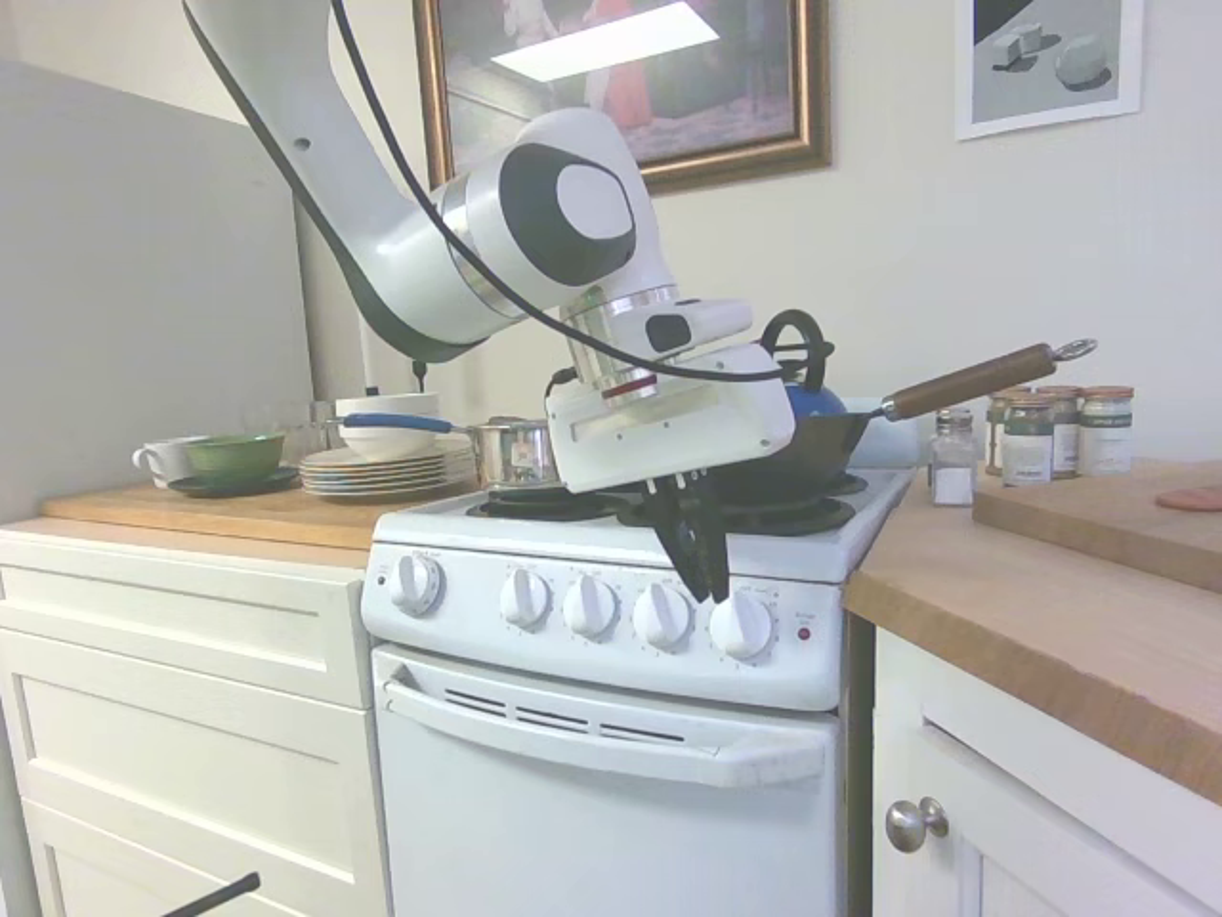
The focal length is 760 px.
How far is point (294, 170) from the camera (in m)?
0.45
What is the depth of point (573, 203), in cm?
42.5
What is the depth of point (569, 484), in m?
0.60
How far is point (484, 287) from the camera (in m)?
0.44
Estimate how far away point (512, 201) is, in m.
0.41
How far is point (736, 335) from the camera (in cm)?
48.8
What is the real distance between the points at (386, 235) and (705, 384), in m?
0.22
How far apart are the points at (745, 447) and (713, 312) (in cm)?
8.8
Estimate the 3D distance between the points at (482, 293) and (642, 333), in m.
0.11
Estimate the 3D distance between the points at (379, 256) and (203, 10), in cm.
14.7
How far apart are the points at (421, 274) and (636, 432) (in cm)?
18.3
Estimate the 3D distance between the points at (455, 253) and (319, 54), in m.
0.14
